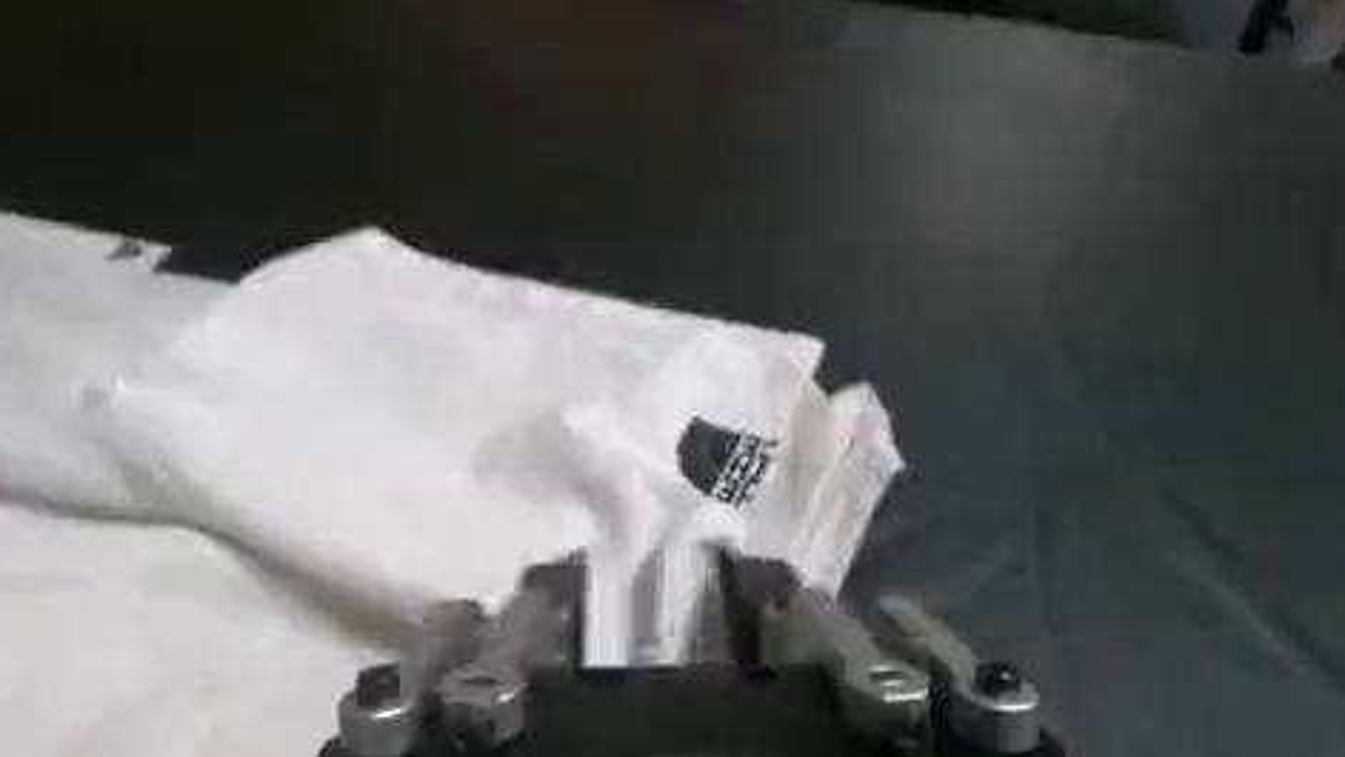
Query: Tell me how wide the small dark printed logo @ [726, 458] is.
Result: 24 mm
